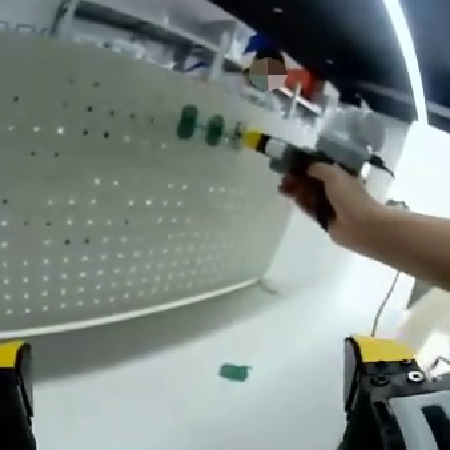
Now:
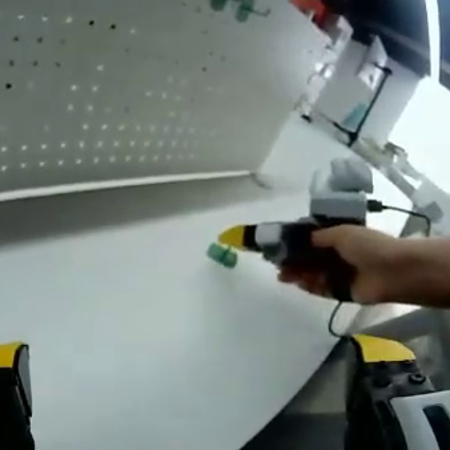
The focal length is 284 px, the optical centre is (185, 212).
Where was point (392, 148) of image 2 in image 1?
[393, 205]
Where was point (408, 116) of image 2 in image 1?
[404, 166]
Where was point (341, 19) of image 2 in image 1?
[327, 85]
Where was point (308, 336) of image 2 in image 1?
[321, 431]
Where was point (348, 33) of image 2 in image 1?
[335, 98]
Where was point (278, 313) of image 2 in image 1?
[292, 417]
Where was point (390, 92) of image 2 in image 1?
[383, 148]
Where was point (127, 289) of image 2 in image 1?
[152, 416]
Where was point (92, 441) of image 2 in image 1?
out of view
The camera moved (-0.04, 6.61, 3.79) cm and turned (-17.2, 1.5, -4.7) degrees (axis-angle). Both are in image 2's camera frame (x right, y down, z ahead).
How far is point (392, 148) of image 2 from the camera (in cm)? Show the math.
In image 1: (393, 205)
Lens distortion: too large to triangulate
Depth ≈ 302.5 cm
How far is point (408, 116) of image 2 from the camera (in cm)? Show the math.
In image 1: (404, 166)
Lens distortion: too large to triangulate
Depth ≈ 366.1 cm
